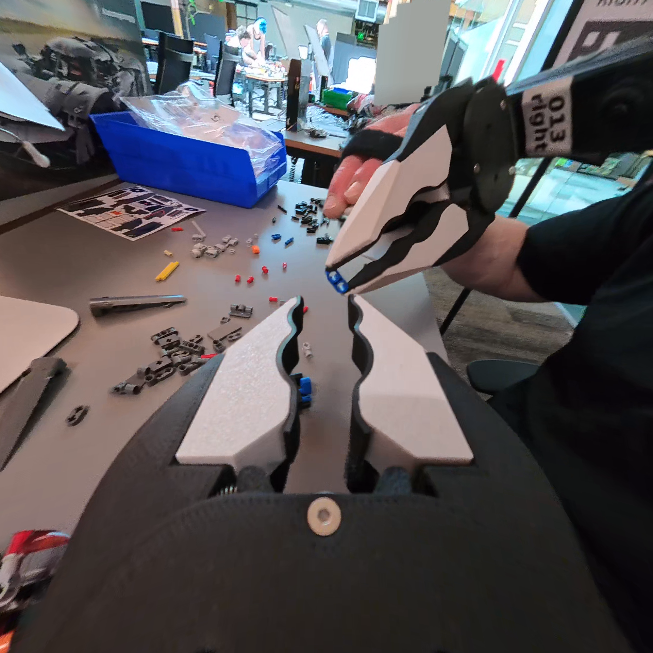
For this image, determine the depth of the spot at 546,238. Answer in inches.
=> 13.0 inches
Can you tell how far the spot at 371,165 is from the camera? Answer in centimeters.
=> 16.7 centimeters
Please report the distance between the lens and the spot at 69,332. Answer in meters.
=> 0.257 meters
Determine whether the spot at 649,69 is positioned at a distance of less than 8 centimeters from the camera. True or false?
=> false
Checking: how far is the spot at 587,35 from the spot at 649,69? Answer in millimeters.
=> 866 millimeters
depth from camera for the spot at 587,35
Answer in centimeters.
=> 61.5 centimeters
